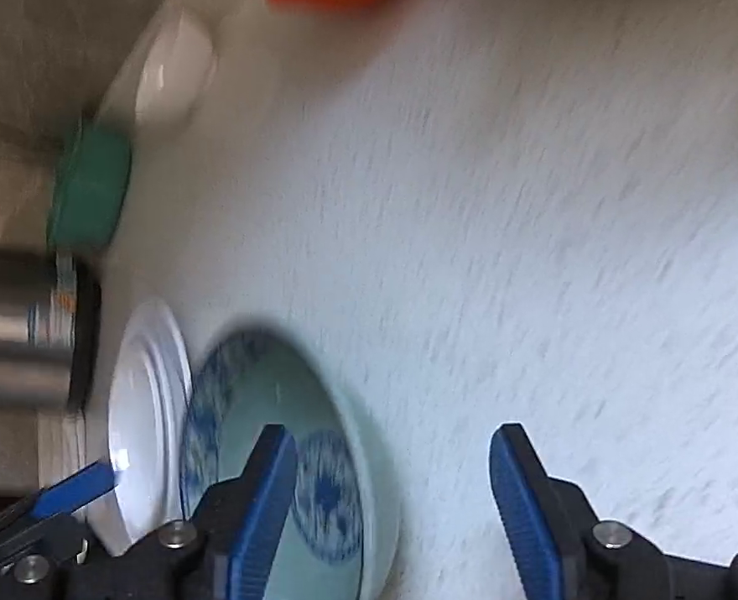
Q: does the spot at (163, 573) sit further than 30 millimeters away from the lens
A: Yes
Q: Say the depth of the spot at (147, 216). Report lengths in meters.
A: Approximately 0.494 meters
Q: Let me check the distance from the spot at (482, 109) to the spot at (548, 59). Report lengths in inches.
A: Approximately 1.3 inches
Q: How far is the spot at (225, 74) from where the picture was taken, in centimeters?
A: Approximately 38.9 centimeters
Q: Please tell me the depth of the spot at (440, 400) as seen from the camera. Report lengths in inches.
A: Approximately 7.1 inches
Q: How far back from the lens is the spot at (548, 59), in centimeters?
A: Approximately 16.3 centimeters
